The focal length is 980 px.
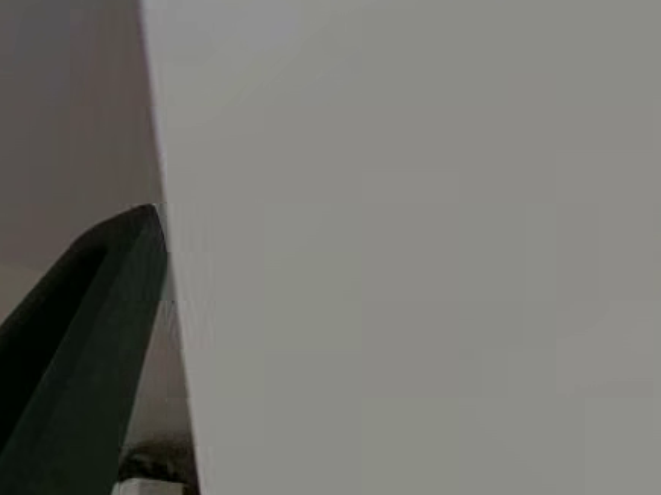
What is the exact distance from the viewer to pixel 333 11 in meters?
0.454

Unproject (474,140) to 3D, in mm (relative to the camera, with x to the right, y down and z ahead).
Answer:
(54, -39, 360)

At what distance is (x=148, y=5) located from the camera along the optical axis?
603 mm

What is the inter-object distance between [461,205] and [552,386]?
0.272ft

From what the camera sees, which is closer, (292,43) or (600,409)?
(600,409)

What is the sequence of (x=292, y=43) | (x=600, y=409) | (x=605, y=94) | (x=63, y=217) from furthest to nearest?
(x=63, y=217), (x=292, y=43), (x=605, y=94), (x=600, y=409)

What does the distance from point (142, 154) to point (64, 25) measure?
0.152 meters

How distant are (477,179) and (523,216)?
0.094 feet

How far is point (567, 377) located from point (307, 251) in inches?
5.91

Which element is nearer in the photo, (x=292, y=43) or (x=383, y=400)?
(x=383, y=400)

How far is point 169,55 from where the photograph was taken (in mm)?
563

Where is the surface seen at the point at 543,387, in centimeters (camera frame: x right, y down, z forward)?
(6.8, 4.5, 30.5)

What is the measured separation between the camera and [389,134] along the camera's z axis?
39.9 centimetres

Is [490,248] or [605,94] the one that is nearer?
[605,94]

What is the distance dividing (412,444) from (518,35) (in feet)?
0.504

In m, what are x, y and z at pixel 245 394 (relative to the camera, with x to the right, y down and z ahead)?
(-0.034, 0.063, 0.424)

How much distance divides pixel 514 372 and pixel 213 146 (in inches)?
9.33

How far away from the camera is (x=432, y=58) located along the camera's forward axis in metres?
0.391

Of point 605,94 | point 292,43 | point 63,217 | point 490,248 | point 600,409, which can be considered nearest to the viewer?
point 600,409

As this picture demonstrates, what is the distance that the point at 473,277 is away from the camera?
34.1 cm

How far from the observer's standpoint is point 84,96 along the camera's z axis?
0.808m

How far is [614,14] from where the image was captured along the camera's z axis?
32.6cm

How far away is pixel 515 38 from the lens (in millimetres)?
359
